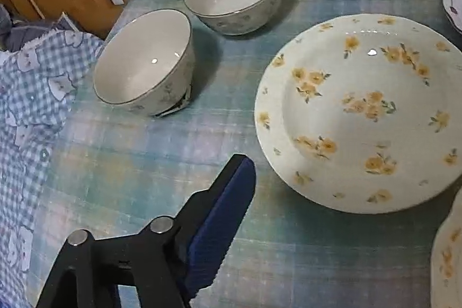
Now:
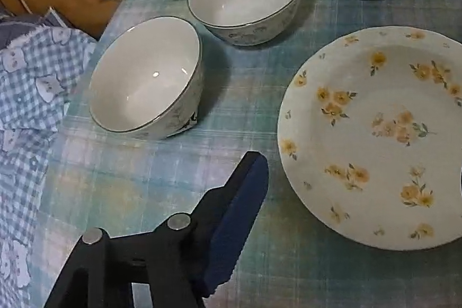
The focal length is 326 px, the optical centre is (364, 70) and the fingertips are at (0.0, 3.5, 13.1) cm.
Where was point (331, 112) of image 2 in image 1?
[305, 91]
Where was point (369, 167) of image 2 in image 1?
[338, 139]
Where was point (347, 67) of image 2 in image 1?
[321, 50]
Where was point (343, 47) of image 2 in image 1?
[318, 33]
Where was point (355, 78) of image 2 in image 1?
[329, 61]
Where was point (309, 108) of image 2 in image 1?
[285, 85]
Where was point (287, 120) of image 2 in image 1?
[264, 96]
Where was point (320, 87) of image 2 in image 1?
[296, 68]
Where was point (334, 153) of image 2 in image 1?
[305, 126]
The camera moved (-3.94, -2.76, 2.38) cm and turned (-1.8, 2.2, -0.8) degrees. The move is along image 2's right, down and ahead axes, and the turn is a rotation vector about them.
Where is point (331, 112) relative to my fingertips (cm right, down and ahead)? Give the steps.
Same point in image 1: (305, 91)
Lens distortion: small
Without the rotation = (305, 91) rotated by (1.8, -2.2, 0.8) degrees = (292, 80)
Disparity in x = 292 - 331 = -39 px
Pixels from centre = 292 - 364 = -72 px
Depth = (focal length · move right - pixels from centre · move ahead) / disparity = (326 · (-3.94) - (-72) · 2.38) / (-39) = (-1284.44 - (-171.36)) / (-39) = -1113.08 / (-39) = 28.5 cm
Right of the camera = (x - centre x) · depth / focal length = (331 - 364) · 28.5 / 326 = -2.9 cm
Down from the camera = (y - centre y) · depth / focal length = (112 - 70) · 28.5 / 326 = 3.7 cm
Offset = (right, down, depth) - fingertips = (-2.9, 3.7, 28.5) - (0.0, 3.5, 13.1) = (-2.9, 0.2, 15.4) cm
Between the fingers? no
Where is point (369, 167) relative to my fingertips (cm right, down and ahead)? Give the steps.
Same point in image 1: (338, 139)
Lens distortion: small
Without the rotation = (338, 139) rotated by (1.8, -2.2, 0.8) degrees = (325, 128)
Disparity in x = 325 - 369 = -44 px
Pixels from centre = 325 - 364 = -39 px
Depth = (focal length · move right - pixels from centre · move ahead) / disparity = (326 · (-3.94) - (-39) · 2.38) / (-44) = (-1284.44 - (-92.82)) / (-44) = -1191.62 / (-44) = 27.1 cm
Right of the camera ≈ 0.5 cm
Down from the camera ≈ 8.3 cm
Offset = (right, down, depth) - fingertips = (0.5, 8.3, 27.1) - (0.0, 3.5, 13.1) = (0.5, 4.8, 14.0) cm
Between the fingers? no
